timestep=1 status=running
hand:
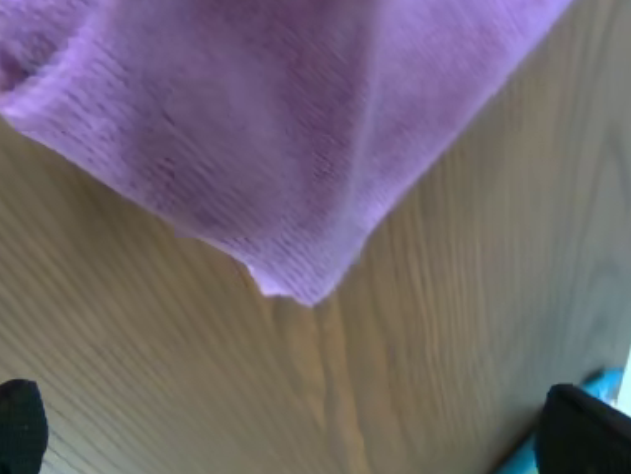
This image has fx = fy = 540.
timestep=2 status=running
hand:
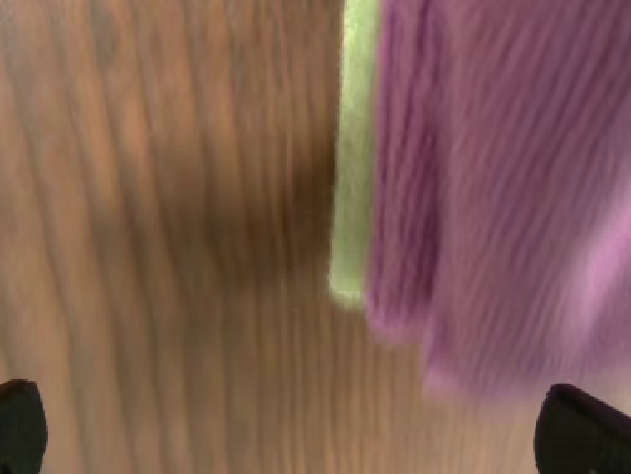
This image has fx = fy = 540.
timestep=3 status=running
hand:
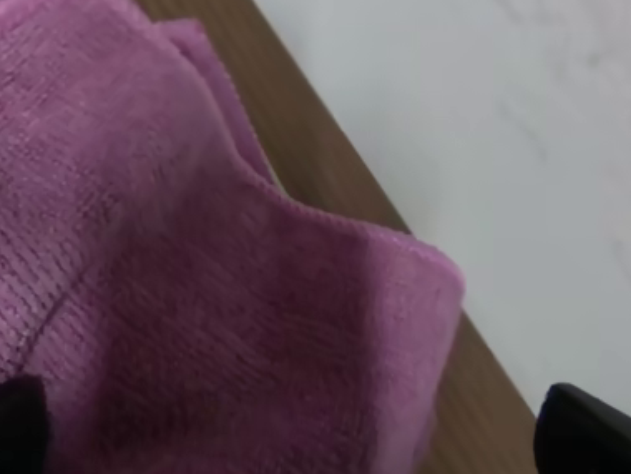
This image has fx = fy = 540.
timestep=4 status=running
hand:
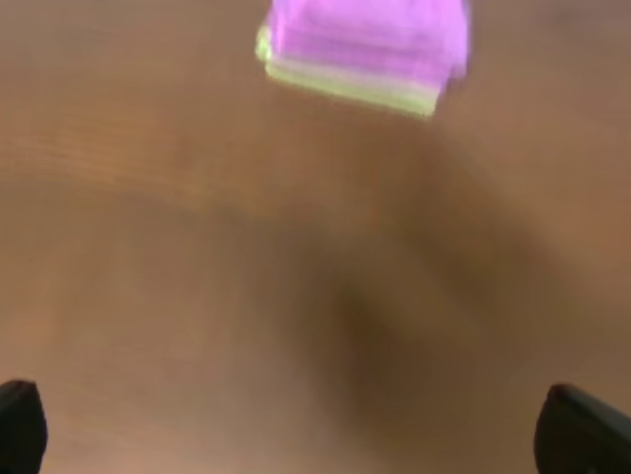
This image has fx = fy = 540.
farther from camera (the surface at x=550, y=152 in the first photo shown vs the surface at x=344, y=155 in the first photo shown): surface at x=550, y=152 in the first photo shown
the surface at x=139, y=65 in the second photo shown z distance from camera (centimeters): 12
